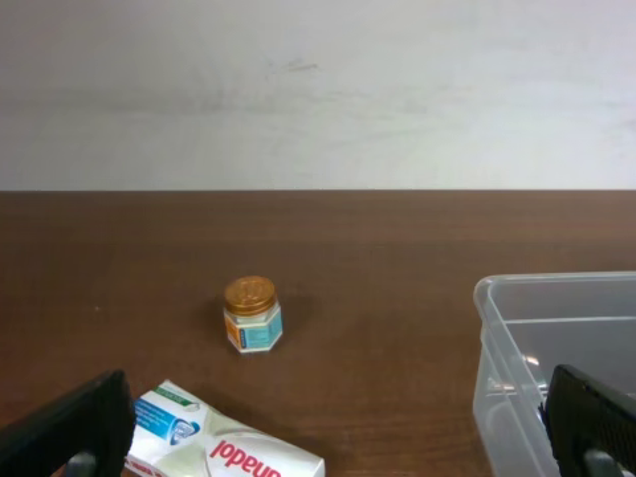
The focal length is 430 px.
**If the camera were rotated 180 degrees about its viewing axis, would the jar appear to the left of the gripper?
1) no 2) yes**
1

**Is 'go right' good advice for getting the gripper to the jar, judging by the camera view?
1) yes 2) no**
2

